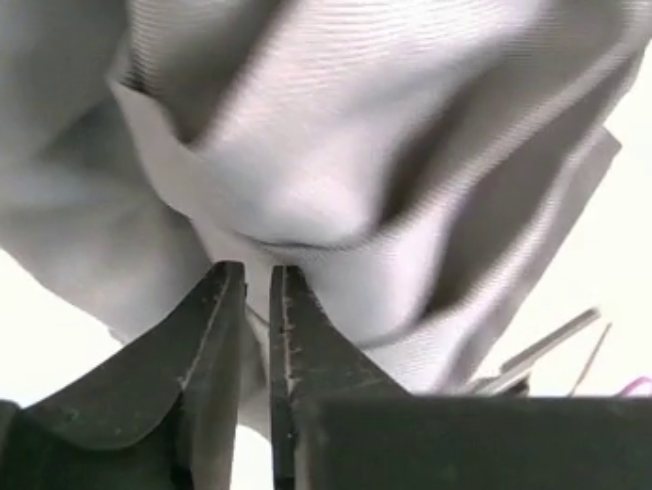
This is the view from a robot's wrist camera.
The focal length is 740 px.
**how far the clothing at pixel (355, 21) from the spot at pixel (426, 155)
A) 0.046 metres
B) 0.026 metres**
A

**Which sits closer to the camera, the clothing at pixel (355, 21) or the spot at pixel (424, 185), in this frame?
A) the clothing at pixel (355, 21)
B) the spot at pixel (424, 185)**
A

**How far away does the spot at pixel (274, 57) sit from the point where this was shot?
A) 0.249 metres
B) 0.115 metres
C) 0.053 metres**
B

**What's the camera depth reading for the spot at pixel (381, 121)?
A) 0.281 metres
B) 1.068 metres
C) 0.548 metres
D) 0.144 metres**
D

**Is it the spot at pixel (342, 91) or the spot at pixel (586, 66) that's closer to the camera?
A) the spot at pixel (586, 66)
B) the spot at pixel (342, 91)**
B

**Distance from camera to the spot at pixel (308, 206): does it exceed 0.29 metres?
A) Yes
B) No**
B

